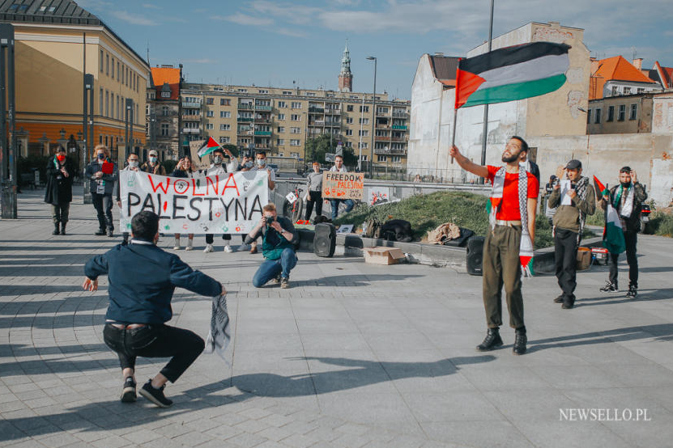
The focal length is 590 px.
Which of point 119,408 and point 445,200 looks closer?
point 119,408

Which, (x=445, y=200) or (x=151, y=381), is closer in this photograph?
(x=151, y=381)

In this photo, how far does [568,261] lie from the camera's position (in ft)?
27.1

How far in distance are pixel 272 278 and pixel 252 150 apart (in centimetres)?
4226

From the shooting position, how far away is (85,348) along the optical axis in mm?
6070

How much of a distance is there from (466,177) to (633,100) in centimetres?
2416

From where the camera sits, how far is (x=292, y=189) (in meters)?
18.6

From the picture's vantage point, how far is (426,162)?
5835 centimetres

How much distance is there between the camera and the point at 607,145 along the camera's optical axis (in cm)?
3426

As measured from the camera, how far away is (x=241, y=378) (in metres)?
5.32

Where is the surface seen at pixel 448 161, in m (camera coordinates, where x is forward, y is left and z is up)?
(52.97, -10.12, 5.68)

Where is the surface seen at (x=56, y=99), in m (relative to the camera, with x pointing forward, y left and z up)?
(56.98, 27.21, 12.07)

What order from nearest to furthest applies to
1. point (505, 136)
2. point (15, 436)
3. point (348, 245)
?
point (15, 436), point (348, 245), point (505, 136)

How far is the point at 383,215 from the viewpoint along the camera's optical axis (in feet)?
47.2

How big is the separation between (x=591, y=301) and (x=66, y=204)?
38.2 ft

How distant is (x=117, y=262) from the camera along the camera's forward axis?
14.6 ft

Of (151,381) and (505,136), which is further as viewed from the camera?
(505,136)

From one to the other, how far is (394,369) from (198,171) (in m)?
9.17

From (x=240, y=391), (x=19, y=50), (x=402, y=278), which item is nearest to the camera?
(x=240, y=391)

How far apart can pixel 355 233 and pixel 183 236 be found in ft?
15.0

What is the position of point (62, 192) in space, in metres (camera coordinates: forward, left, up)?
(13.69, 6.39, 0.73)

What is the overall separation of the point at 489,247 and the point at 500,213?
1.25 ft

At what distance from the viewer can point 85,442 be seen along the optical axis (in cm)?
400
